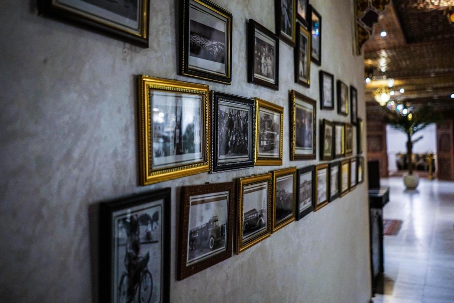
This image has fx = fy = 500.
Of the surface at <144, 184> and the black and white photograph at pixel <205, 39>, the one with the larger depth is the black and white photograph at pixel <205, 39>.
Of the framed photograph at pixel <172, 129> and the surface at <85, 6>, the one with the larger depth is the framed photograph at pixel <172, 129>.
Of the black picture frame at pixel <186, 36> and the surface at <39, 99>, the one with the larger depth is the black picture frame at pixel <186, 36>.
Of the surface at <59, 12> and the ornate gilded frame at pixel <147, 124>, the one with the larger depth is the ornate gilded frame at pixel <147, 124>.
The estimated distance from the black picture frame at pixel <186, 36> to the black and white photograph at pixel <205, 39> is 5.5 inches.
